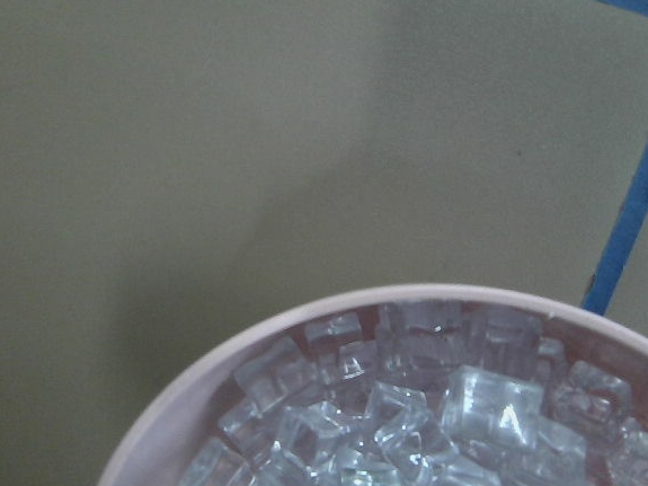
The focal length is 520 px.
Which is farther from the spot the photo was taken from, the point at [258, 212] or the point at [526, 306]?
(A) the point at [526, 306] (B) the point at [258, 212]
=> (B) the point at [258, 212]
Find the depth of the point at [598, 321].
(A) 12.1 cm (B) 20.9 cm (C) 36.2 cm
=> (A) 12.1 cm
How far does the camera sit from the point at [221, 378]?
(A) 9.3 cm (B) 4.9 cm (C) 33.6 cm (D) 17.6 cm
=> (D) 17.6 cm
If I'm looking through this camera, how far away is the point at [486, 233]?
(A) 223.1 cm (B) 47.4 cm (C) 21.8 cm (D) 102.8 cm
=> (C) 21.8 cm
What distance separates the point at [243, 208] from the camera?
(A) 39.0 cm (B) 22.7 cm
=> (B) 22.7 cm
